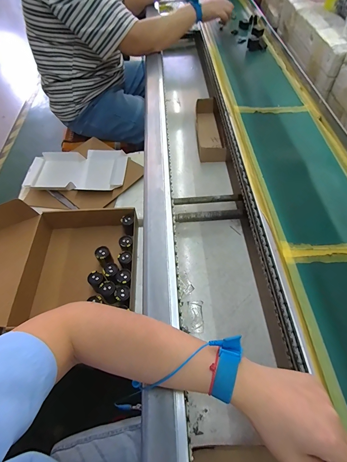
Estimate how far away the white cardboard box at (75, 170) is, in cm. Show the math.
Opposite edges: (28, 170), (125, 170)
Actual size ≈ 30.3 cm
Size in pixels = 125 − 28 = 97 px
Focal length ≈ 260 px
Distance = focal length × actual size ÷ size in pixels = 260 × 30.3 ÷ 97 = 81.2 cm
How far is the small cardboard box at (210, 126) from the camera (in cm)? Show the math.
Opposite edges: (205, 98), (213, 162)
Actual size ≈ 17.9 cm
Size in pixels = √((213 − 205)² + (162 − 98)²) = 64 px
Distance = focal length × actual size ÷ size in pixels = 260 × 17.9 ÷ 64 = 72.7 cm
